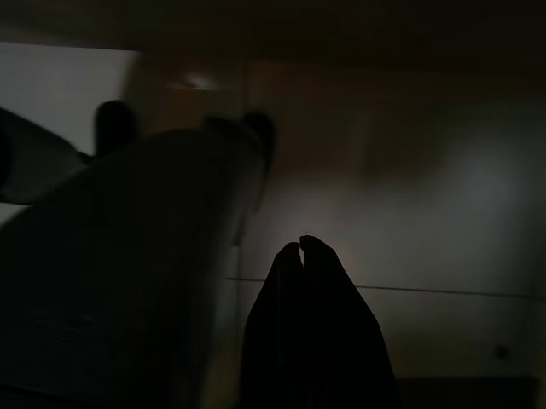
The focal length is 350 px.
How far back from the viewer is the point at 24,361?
8.5cm

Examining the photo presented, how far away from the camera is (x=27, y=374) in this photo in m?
0.083

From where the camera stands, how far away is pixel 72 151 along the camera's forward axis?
1.221ft

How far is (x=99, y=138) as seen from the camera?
55.3 centimetres

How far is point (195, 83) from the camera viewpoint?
551mm

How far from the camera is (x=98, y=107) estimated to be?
1.836 feet

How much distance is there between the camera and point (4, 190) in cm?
29.8

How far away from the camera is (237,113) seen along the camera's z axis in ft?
1.835
